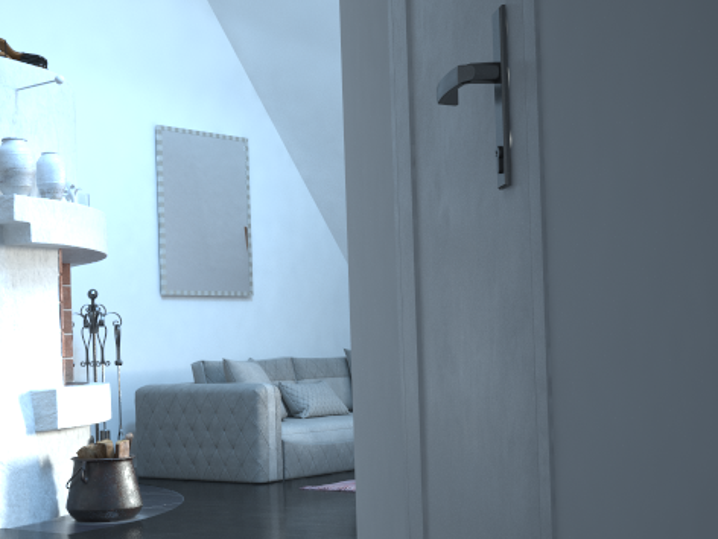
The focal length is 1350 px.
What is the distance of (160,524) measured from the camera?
6274 mm

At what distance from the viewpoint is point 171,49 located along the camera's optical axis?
31.5ft

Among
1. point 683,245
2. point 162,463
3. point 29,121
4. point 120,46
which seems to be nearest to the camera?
point 683,245

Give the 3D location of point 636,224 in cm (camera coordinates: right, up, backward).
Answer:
(24, 4, -122)

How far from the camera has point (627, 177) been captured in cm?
125

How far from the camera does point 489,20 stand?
1.77 metres

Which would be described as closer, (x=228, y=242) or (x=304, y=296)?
(x=228, y=242)

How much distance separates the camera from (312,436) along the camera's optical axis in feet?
28.3

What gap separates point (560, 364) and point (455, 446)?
591 millimetres

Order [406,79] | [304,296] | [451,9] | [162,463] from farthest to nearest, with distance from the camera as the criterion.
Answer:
[304,296] > [162,463] > [406,79] > [451,9]

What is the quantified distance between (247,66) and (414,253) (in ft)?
26.6

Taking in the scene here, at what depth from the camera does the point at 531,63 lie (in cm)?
154

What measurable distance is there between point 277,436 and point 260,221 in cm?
247

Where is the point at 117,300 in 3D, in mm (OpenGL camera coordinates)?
(-1628, -208, -9016)

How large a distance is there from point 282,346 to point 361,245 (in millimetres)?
7507

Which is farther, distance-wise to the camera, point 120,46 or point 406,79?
point 120,46

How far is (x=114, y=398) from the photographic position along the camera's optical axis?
893 centimetres

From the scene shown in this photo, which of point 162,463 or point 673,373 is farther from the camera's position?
point 162,463

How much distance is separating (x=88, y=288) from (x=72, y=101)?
1806 mm

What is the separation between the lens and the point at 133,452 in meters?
9.03

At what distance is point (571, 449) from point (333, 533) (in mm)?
4519

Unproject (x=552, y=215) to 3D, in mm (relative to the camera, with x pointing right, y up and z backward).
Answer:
(207, 57, -1487)

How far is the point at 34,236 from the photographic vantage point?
6457 mm
